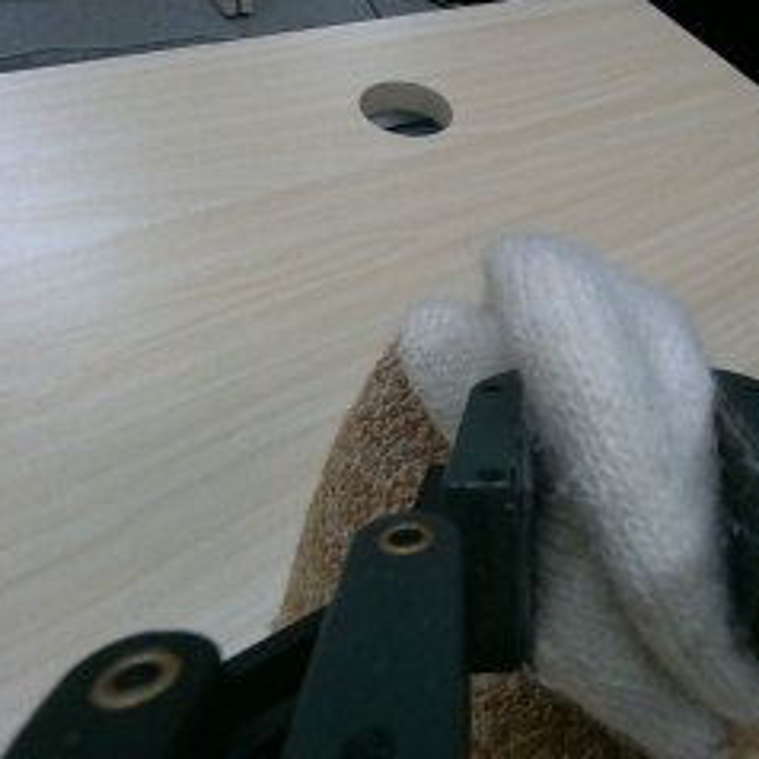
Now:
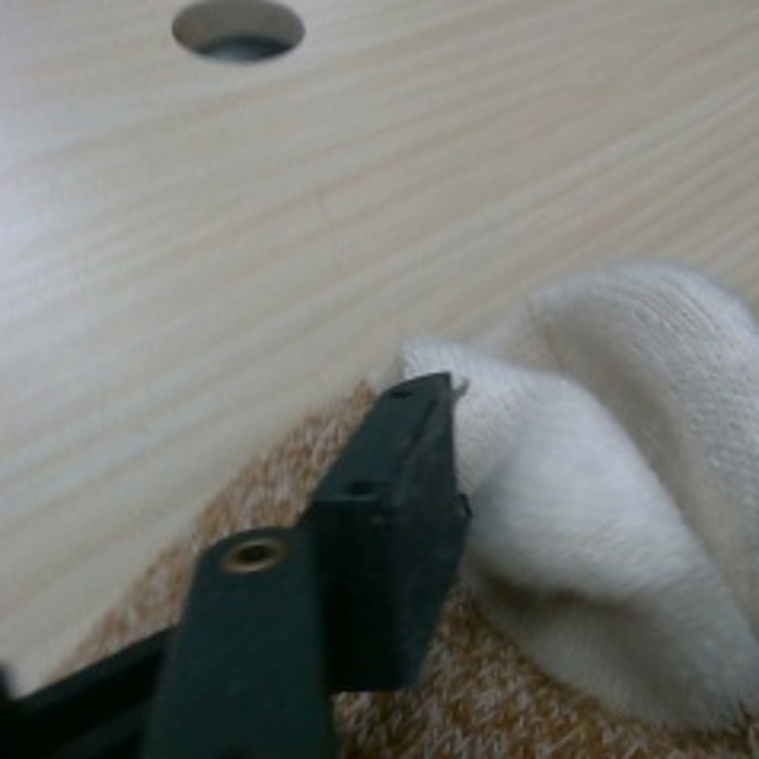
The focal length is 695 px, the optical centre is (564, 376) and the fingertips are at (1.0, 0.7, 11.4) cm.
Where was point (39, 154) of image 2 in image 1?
[277, 191]
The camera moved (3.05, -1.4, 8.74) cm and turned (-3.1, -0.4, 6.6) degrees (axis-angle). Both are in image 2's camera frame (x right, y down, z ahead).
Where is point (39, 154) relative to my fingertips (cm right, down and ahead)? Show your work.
Match in image 1: (277, 191)
Lens distortion: small
With the camera's turn undone = (277, 191) rotated by (3.1, 0.4, -6.6) degrees = (257, 185)
Parallax in x = 257 - 39 = 218 px
Pixels from centre = 257 - 564 = -307 px
Depth = (focal length * move right - pixels from centre * move ahead) / parallax = (695 * 3.05 - (-307) * 8.74) / 218 = (2119.75 - (-2683.18)) / 218 = 4802.93 / 218 = 22.0 cm
Right of the camera ≈ -16.8 cm
Down from the camera ≈ -7.1 cm
Offset = (right, down, depth) - fingertips = (-16.8, -7.1, 22.0) - (1.0, 0.7, 11.4) = (-17.8, -7.8, 10.6) cm
Between the fingers? no
